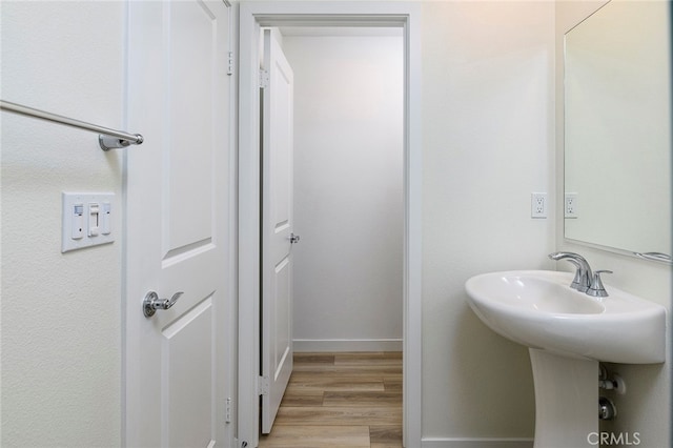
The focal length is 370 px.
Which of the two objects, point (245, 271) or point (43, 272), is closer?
point (43, 272)

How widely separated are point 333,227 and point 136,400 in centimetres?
208

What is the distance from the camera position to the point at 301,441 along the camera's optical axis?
5.96 ft

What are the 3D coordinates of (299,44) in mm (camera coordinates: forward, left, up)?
(2857, 285, 1369)

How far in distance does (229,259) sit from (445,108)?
3.85 ft

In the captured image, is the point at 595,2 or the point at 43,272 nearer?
the point at 43,272

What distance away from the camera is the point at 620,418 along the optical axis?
1301 millimetres

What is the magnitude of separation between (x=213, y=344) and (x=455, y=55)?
1.61 m

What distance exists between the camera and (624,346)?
3.44 feet

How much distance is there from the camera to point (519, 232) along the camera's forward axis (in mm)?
1710

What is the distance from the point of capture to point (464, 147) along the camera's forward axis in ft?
5.60

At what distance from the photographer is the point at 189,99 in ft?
3.87

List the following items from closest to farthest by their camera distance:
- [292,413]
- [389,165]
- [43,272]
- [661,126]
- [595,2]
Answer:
[43,272]
[661,126]
[595,2]
[292,413]
[389,165]

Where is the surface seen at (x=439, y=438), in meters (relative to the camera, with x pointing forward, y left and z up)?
(1.72, -0.47, -0.98)

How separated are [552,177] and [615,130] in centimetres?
39

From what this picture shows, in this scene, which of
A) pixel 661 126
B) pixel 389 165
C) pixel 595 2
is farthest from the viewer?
pixel 389 165

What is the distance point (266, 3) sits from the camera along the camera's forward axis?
1.68 meters

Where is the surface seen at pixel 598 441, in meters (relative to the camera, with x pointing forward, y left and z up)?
(1.30, -0.91, -0.75)

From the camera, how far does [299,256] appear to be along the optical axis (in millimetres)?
2922

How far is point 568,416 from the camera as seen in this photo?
4.24 ft

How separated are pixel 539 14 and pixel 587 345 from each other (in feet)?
4.80

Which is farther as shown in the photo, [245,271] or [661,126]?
[245,271]

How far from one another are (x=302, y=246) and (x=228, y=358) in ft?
4.61
